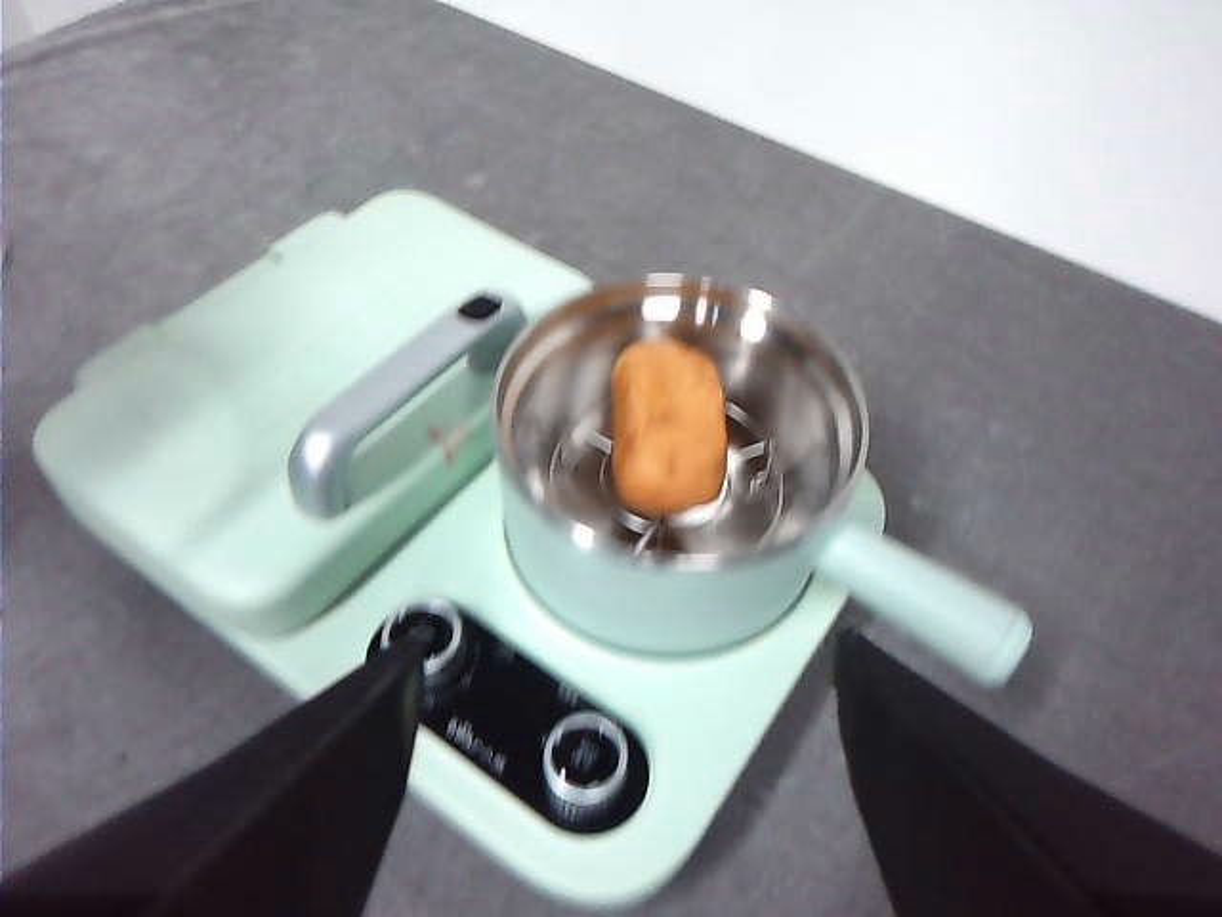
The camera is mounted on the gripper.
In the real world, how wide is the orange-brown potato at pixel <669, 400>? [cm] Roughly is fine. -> 5 centimetres
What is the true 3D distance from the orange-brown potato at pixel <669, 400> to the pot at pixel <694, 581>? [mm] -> 82 millimetres
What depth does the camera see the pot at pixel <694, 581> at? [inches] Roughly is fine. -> 13 inches
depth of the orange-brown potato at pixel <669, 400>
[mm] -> 361 millimetres
